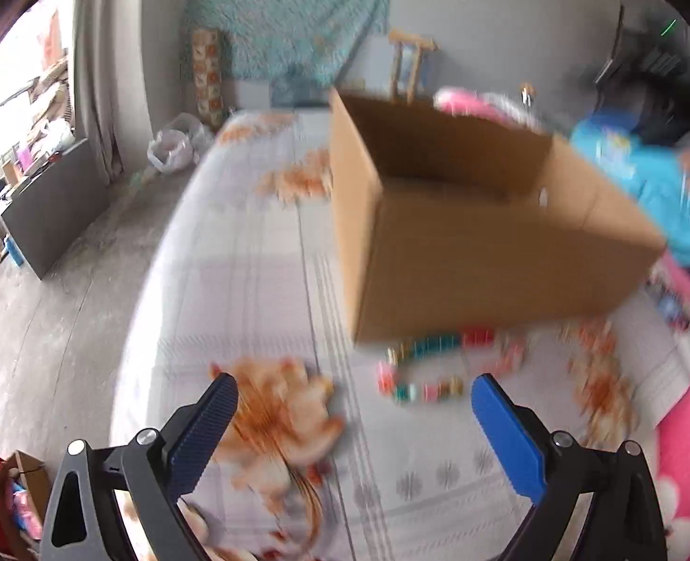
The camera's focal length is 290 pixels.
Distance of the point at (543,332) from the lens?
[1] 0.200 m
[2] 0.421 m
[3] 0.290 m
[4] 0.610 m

1

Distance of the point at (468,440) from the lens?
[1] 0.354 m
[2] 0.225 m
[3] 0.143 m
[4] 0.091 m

3

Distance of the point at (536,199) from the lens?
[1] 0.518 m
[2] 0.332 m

2

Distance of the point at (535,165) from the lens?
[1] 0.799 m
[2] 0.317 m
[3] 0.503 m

2

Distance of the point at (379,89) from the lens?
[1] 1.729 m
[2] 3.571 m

1

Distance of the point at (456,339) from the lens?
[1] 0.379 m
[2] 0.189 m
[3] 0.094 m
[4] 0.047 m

2

